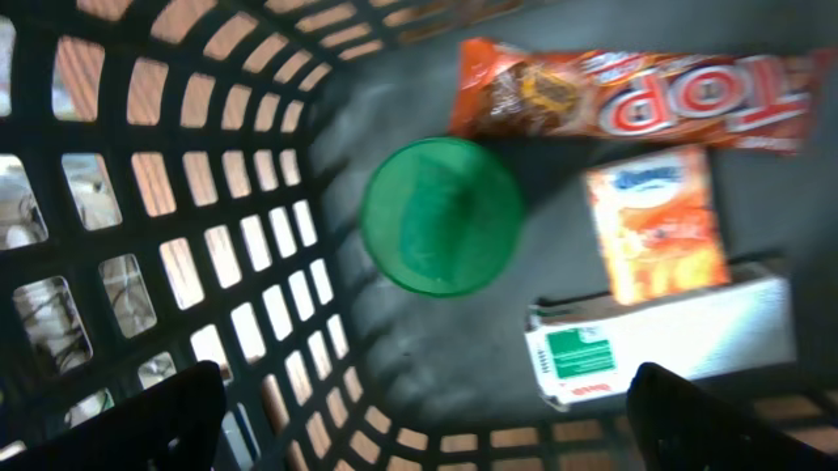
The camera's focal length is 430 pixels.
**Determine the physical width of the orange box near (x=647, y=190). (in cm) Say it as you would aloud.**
Five centimetres.

